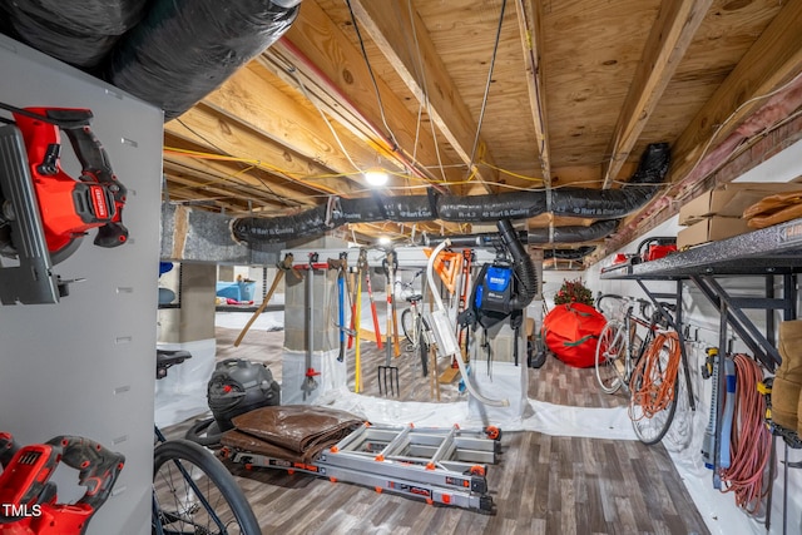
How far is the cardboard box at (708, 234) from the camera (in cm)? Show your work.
Edge pixels: (676, 238), (745, 221)
Actual span: about 21.9 cm
Apparent span = sqrt((745 - 676)^2 + (238 - 221)^2) = 71 px
Focal length: about 410 px
Distance from the camera = focal length * actual span / apparent span = 410 * 21.9 / 71 = 126.5 cm
